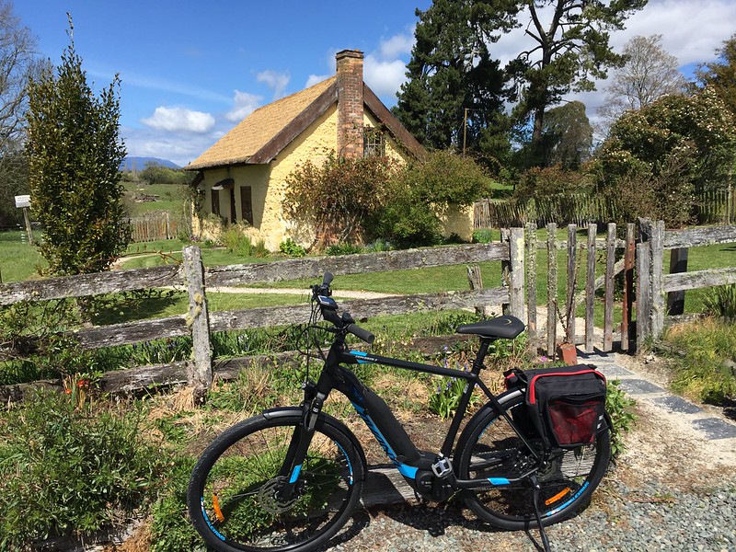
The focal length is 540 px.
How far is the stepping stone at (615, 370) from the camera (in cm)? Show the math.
Endpoints: (597, 367), (633, 374)
Actual size ≈ 38.1 cm
Apparent size = √((633 - 597)² + (374 - 367)²) = 37 px
Depth = focal length · actual size / apparent size = 540 · 38.1 / 37 = 556.1 cm
